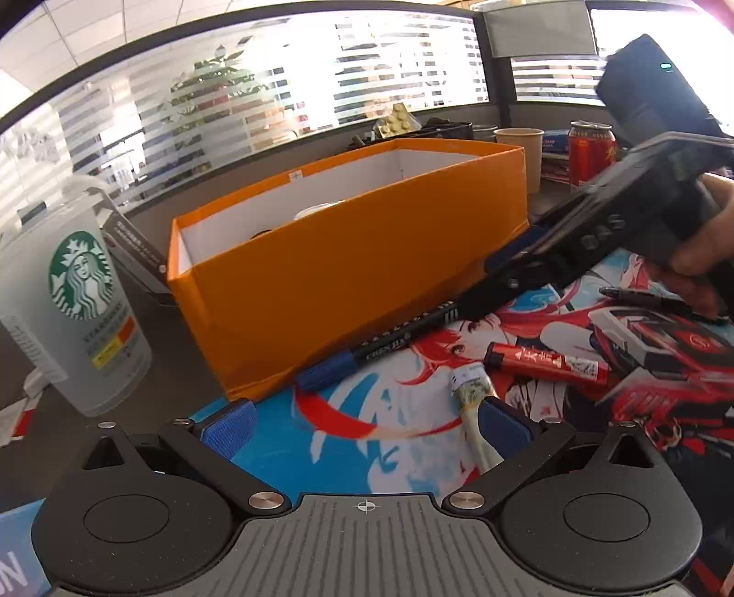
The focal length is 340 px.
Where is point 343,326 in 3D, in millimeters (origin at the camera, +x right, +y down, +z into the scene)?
(-16, 6, 226)

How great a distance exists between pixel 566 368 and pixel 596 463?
0.128m

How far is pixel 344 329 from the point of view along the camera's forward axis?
227mm

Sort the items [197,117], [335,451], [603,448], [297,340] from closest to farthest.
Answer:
[603,448]
[335,451]
[297,340]
[197,117]

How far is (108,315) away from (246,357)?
16.0 centimetres

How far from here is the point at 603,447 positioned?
0.237ft

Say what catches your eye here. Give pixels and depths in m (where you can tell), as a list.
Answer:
- pale lighter (473,404)
- orange box (367,257): 0.214 m
- red lighter (546,363): 0.184 m
- black-and-blue marker (390,342): 0.234 m
- anime desk mat (367,427): 0.192 m
- black pen (652,299): 0.206 m

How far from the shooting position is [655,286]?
0.741 feet

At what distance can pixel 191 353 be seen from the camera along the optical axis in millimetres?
296

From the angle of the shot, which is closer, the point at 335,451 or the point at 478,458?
the point at 478,458

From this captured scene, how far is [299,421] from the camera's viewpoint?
0.204 m

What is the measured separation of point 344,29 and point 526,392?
55.6 cm

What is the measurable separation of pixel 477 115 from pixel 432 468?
68.9 centimetres

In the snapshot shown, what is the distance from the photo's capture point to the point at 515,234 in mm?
284

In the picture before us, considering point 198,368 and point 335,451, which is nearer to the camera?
point 335,451

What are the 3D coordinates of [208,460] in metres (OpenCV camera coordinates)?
(-0.039, 0.035, 0.072)

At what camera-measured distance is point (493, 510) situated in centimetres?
5.7

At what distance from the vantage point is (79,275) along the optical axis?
20.4cm
